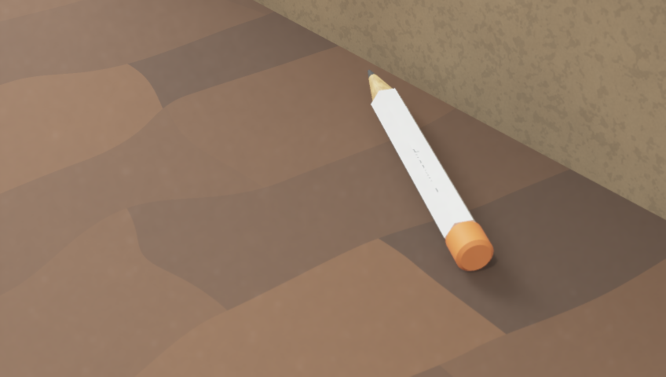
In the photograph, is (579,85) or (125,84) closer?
(579,85)

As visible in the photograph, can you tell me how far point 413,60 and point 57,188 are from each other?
0.125m

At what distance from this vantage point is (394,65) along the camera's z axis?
38.4 cm

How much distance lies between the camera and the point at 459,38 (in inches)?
13.91

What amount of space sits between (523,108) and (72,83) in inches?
6.08

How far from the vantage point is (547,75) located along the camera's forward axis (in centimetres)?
33.0

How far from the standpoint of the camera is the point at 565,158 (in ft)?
1.112

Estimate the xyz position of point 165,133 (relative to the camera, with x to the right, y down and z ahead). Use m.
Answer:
(-0.054, -0.018, 0.358)

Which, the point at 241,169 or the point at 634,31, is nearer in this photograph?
the point at 634,31

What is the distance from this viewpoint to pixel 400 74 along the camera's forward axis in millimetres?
383

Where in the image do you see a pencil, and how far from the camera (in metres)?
(430, 179), 0.319 metres

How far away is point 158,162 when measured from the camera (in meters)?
0.345

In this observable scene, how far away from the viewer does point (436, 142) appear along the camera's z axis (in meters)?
0.352

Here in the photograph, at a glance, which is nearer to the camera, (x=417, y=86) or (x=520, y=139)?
(x=520, y=139)

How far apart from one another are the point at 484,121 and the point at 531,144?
0.020 meters

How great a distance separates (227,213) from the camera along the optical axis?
1.061 ft

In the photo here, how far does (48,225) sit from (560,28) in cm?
15.8

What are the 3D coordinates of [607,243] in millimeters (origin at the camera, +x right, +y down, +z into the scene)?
(76, 15, 310)
